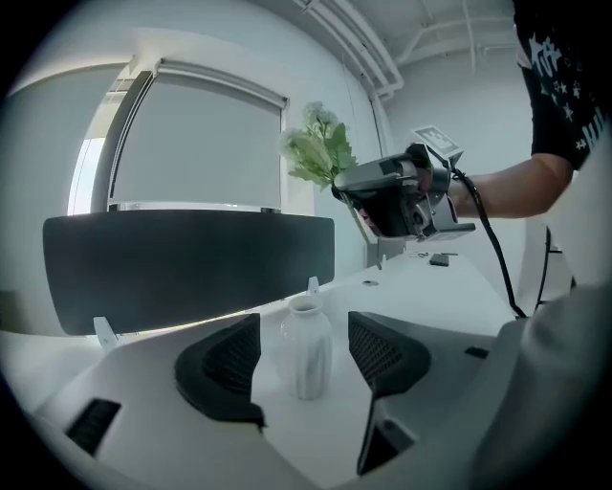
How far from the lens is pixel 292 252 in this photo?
0.398 meters

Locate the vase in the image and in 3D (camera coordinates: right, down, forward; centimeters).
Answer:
(307, 345), at (0.2, 10.2, 12.8)

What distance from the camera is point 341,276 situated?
0.721 m

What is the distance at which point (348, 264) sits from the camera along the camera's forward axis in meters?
0.762

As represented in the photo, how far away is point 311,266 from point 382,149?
1.530m

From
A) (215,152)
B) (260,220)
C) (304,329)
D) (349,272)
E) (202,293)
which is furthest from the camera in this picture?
(349,272)

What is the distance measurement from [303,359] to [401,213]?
0.718 feet

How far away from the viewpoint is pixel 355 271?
81.9 centimetres

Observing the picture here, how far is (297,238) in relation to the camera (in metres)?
0.410

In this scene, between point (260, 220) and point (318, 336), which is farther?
point (260, 220)

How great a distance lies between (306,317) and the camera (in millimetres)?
134

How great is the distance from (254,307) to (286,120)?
0.910 metres

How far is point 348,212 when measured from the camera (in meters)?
0.747

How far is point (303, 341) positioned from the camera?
5.02 inches

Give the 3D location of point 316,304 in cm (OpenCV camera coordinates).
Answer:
(1.1, 6.3, 14.3)

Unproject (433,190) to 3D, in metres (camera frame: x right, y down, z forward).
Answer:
(0.155, -0.065, 0.135)

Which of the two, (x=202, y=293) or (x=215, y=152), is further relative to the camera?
(x=215, y=152)

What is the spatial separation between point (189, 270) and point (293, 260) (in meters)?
0.253
